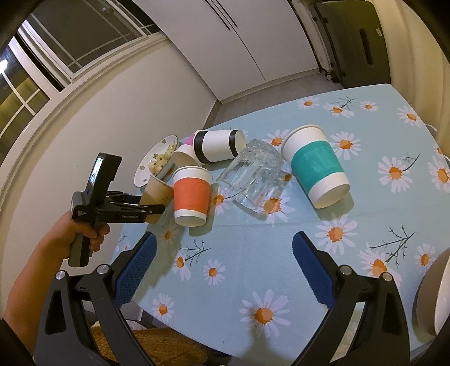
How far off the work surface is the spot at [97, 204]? Relative to the work surface, the height of the spot at [97, 204] is 16.5 cm.
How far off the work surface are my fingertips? The tool tip's height over the work surface is 11.5 cm.
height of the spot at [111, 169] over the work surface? Measured up from the work surface, the spot at [111, 169] is at 17.5 cm.
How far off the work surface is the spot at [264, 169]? The spot at [264, 169] is 3.7 cm above the work surface.
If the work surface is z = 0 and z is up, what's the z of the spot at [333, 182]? The spot at [333, 182] is 5.3 cm above the work surface.
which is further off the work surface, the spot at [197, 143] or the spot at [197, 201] The one that's higher is the spot at [197, 143].
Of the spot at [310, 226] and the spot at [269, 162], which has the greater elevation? The one that's higher is the spot at [269, 162].
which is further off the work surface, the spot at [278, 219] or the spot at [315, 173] The one that's higher is the spot at [315, 173].
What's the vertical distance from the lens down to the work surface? The lens's height over the work surface is 22.1 cm.
